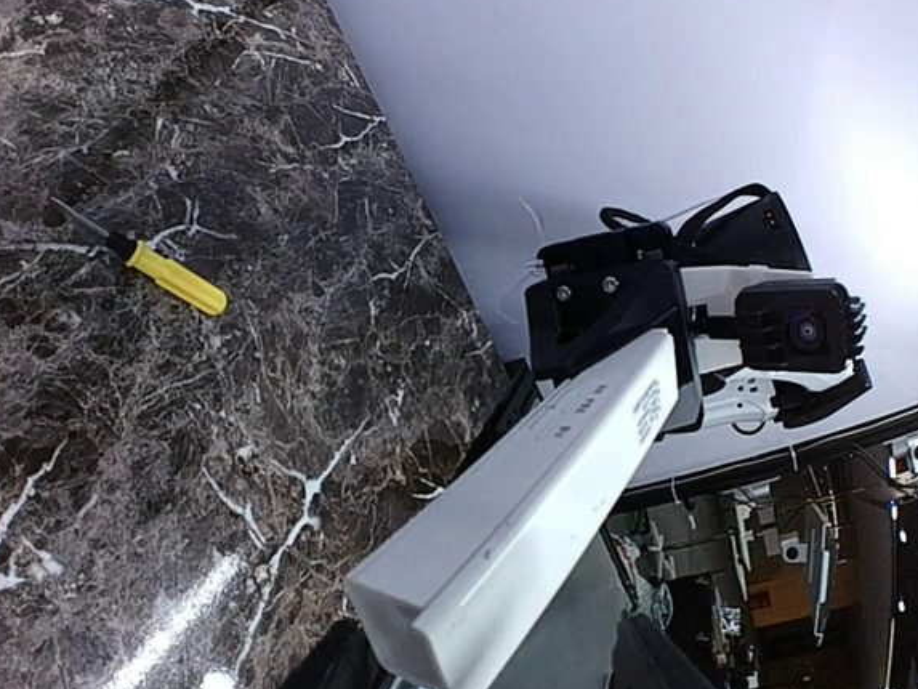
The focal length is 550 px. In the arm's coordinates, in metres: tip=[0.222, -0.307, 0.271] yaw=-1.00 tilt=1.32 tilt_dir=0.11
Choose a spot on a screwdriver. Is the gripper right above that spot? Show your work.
Screwdriver: pixel (175, 278)
Spot straight below the gripper: (483, 643)
Offset right in the image ≈ 0.002 m
Offset up in the image ≈ 0.221 m
Image right, in the arm's axes = (cos(yaw), sin(yaw)) = (cos(-1.00), sin(-1.00)) = (0.540, -0.841)
Image up, in the arm's axes = (-sin(yaw), cos(yaw)) = (0.841, 0.540)
Move = offset right × image right + offset up × image up = 0.002 × (0.540, -0.841) + 0.221 × (0.841, 0.540) = (0.187, 0.118) m
New position = tip + move = (0.222, -0.307) + (0.187, 0.118) = (0.409, -0.189) m
Distance to move = √(0.187² + 0.118²) = 0.221 m
Lined up (within 0.02 m)? 0.221 ≥ 0.02, so no
